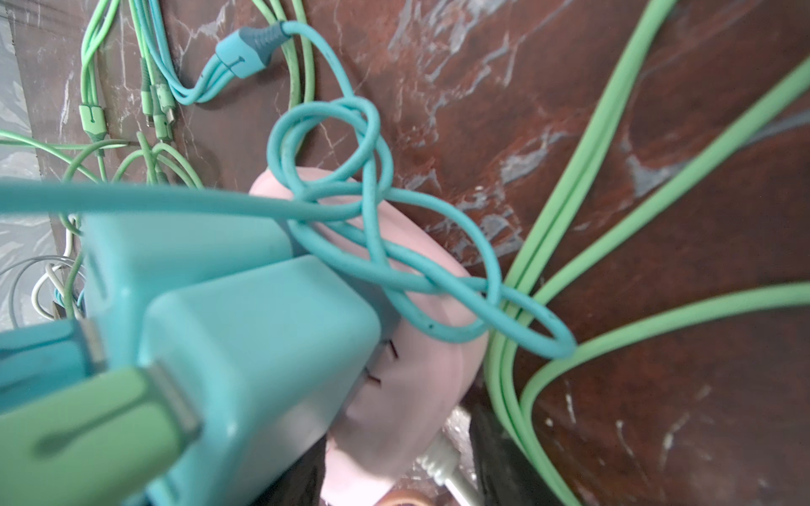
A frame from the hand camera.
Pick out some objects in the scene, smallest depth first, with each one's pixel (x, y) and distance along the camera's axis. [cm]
- green cable: [545, 235], 7.8 cm
- pink power strip: [379, 436], 8.6 cm
- white cable: [441, 461], 9.2 cm
- green cable: [307, 48], 11.5 cm
- green cable: [290, 53], 11.8 cm
- green cable: [147, 154], 17.7 cm
- teal cable: [149, 25], 17.8 cm
- green cable: [103, 17], 22.7 cm

